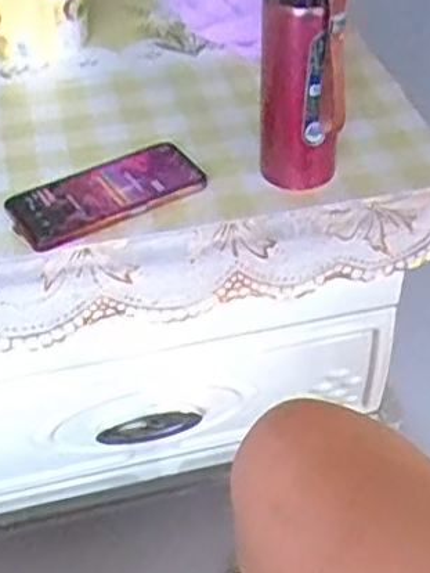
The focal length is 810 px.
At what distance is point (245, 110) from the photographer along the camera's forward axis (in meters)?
0.804

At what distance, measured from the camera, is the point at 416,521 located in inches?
18.24

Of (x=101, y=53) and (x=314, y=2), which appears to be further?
(x=101, y=53)

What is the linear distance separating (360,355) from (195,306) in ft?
0.813

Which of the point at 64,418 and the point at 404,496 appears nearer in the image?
the point at 404,496

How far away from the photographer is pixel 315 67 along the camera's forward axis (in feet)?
2.103

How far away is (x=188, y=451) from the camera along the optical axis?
0.941 meters

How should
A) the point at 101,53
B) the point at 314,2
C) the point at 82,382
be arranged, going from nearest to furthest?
the point at 314,2
the point at 82,382
the point at 101,53

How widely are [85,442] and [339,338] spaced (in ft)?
0.991

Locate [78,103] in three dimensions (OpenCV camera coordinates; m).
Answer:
(-0.138, -0.185, 0.847)

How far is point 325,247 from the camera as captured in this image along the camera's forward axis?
29.24 inches

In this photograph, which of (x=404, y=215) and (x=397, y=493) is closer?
(x=397, y=493)

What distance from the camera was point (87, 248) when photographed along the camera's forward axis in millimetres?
683

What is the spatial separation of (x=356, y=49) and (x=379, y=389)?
0.394 meters

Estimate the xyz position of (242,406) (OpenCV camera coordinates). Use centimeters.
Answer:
(3.1, 13.6, 90.9)

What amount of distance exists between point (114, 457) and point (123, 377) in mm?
140

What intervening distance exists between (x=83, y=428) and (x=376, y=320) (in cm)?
33.9

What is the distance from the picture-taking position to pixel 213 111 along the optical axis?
2.702 ft

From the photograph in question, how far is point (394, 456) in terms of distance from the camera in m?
0.497

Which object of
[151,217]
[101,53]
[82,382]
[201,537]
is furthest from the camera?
[201,537]

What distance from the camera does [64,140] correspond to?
79.6 centimetres

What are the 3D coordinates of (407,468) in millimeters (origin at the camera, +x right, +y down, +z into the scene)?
(119, 113, 490)

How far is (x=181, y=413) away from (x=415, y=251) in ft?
1.001
